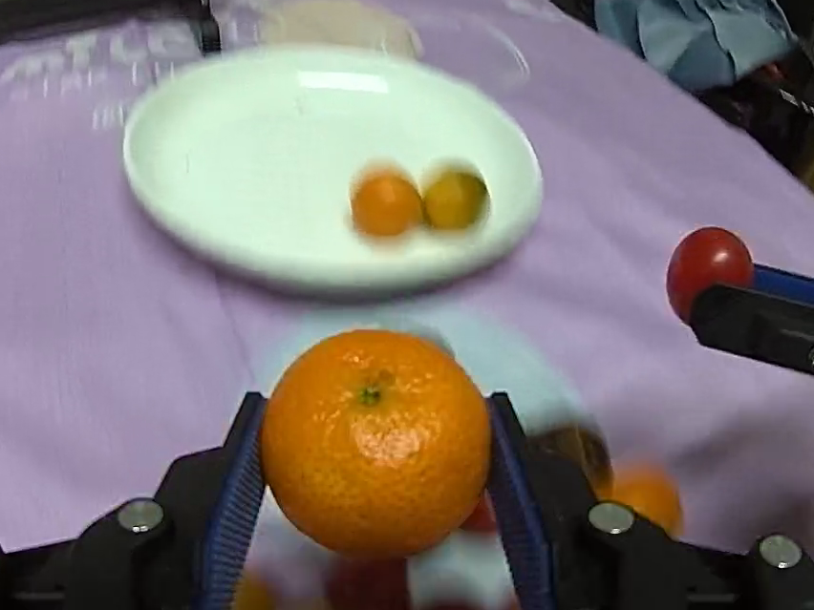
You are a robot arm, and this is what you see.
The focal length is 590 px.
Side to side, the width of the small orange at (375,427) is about 4.1 centimeters.
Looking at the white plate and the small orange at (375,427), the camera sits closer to the small orange.
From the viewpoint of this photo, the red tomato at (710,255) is 14.2 centimeters away.
